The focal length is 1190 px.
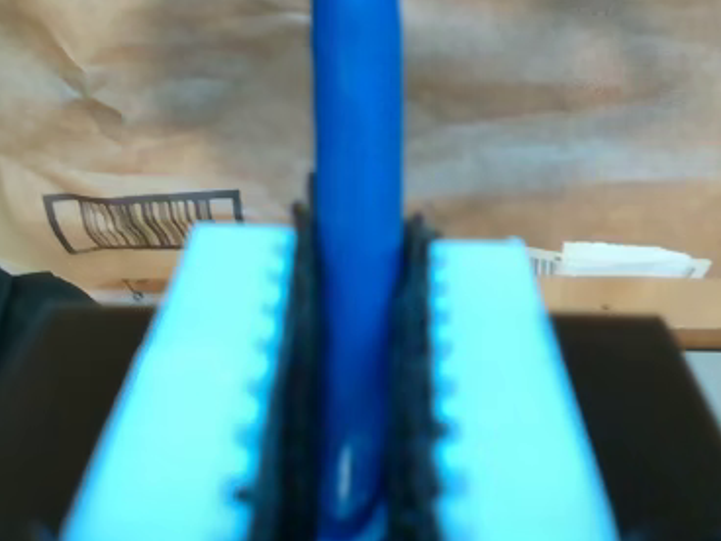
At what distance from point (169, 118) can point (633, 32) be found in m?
0.168

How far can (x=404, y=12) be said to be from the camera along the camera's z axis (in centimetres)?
40.7

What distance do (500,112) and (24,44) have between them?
0.170 m

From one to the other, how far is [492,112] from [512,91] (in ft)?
0.036

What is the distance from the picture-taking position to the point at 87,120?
0.440 m

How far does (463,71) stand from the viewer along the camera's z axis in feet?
1.374

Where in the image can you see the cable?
(351, 34)

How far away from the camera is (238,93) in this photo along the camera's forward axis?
43.3cm

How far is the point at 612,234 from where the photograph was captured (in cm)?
46.2

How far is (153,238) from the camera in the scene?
484 millimetres

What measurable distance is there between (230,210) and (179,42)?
7.4 centimetres

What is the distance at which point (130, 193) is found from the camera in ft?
1.519

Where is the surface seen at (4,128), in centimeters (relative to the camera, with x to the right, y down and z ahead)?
(-13.2, -5.3, 44.8)

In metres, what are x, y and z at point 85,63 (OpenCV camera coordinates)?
(-0.097, -0.073, 0.423)

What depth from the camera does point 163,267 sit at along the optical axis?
1.659ft
